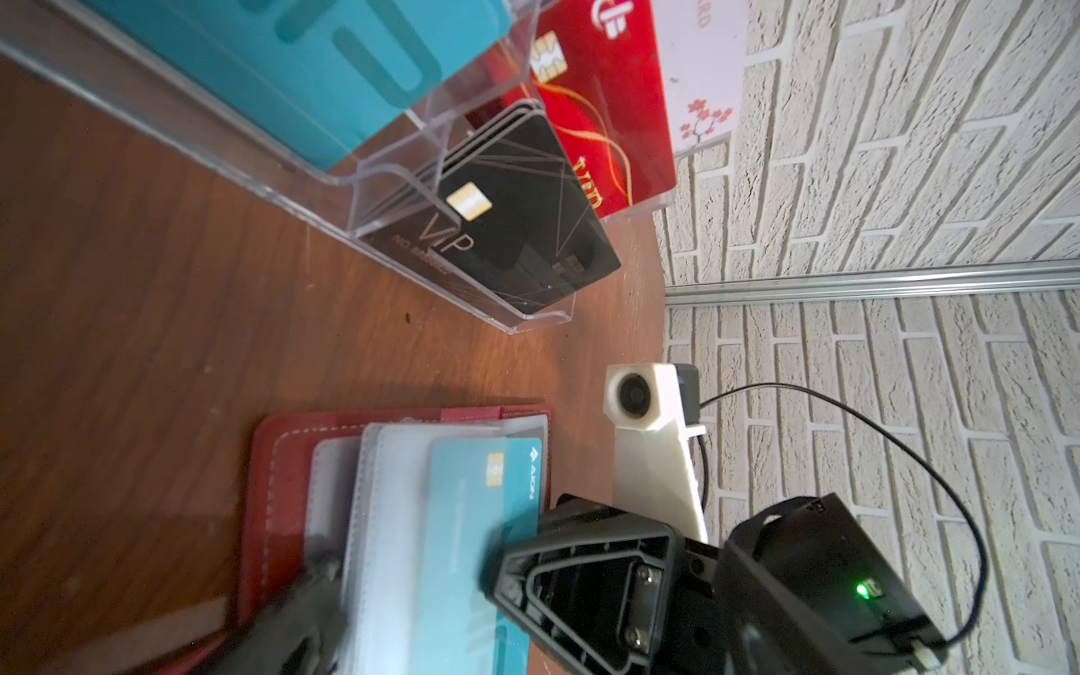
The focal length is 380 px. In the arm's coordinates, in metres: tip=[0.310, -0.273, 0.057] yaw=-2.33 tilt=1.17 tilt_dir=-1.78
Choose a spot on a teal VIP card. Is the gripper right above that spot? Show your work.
Teal VIP card: pixel (320, 68)
Going straight down, the gripper lands at: (419, 542)
Gap right in the image ≈ -0.041 m
Gap up in the image ≈ 0.099 m
Image right, in the arm's axes = (cos(yaw), sin(yaw)) = (cos(-2.33), sin(-2.33)) = (-0.688, -0.725)
Image up, in the arm's axes = (-sin(yaw), cos(yaw)) = (0.725, -0.688)
Move = gap right × image right + gap up × image up = -0.041 × (-0.688, -0.725) + 0.099 × (0.725, -0.688) = (0.100, -0.038) m
New position = tip + move = (0.310, -0.273) + (0.100, -0.038) = (0.410, -0.311) m
Length of the move = √(0.100² + (-0.038)²) = 0.107 m
Lined up (within 0.02 m)? 0.107 ≥ 0.02, so no
